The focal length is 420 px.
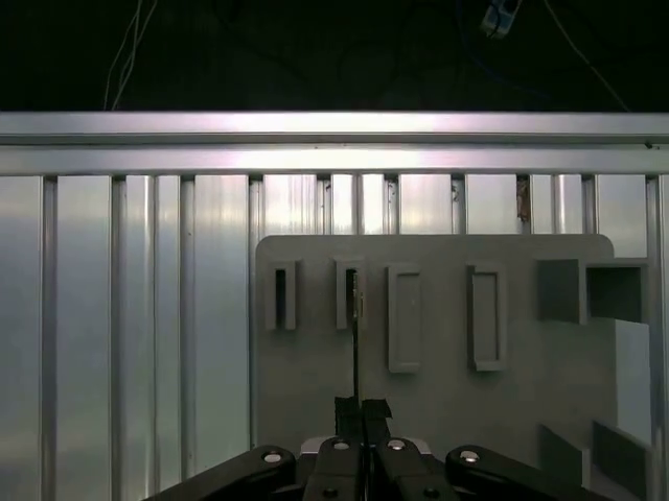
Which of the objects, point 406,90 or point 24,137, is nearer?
point 24,137

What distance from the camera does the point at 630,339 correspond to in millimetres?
245

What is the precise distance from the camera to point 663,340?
246 mm

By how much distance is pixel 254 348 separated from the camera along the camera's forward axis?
23.9 centimetres

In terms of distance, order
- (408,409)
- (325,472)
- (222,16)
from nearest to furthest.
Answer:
1. (325,472)
2. (408,409)
3. (222,16)

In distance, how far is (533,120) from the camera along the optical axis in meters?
0.247

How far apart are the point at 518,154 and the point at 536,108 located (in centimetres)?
101.9

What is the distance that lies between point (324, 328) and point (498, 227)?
0.388ft

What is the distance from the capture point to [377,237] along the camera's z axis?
0.774 feet

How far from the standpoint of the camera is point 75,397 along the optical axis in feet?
0.773

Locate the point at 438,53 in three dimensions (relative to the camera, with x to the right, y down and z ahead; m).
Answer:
(0.283, -0.543, 1.099)

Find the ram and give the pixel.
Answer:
[355, 334]

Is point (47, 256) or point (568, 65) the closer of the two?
point (47, 256)

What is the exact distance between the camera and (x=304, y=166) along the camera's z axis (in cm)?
24.4

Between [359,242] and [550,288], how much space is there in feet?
0.351

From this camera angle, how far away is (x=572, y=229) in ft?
0.807

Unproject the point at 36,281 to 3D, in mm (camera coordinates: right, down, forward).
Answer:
(-172, 14, 237)

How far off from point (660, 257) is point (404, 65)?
3.249 feet
